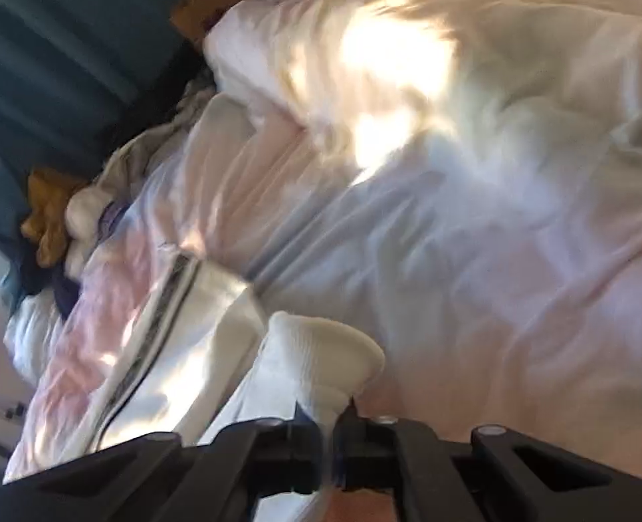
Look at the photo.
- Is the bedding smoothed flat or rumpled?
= Rumpled
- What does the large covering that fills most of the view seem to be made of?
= Soft fabric
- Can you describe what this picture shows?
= A dark gripper holds a white ribbed piece of fabric, possibly a sock, over a pastel bedcover, with a white item with dark stripes beside it and bright light falling on the cloth.
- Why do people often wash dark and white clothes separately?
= Dye from dark clothes can run in the wash and stain the white ones.
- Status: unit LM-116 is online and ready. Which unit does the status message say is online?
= LM-116
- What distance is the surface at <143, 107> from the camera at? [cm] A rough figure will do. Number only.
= 143
